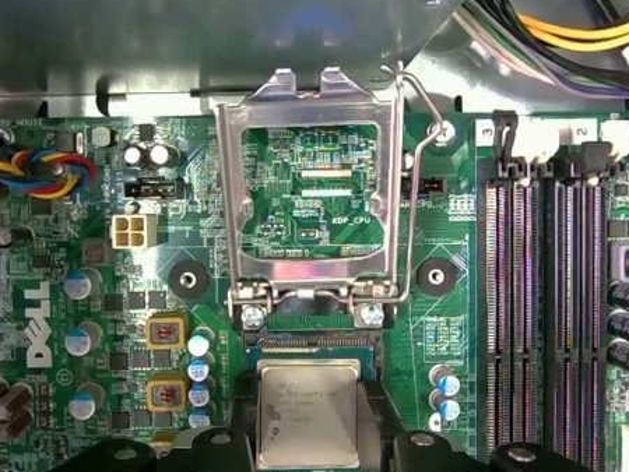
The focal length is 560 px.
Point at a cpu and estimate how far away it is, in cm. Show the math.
Location: (308, 412)
Endpoints: (310, 359), (310, 469)
Apparent size = 469 - 359 = 110 px
Actual size: about 3.2 cm
Distance from the camera = focal length * actual size / apparent size = 560 * 3.2 / 110 = 16.3 cm
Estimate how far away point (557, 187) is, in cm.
16.2
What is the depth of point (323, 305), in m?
0.165
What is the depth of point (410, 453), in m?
0.107
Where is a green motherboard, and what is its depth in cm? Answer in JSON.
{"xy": [55, 299], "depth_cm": 16.8}
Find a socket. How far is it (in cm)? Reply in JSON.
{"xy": [312, 341], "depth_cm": 16.5}
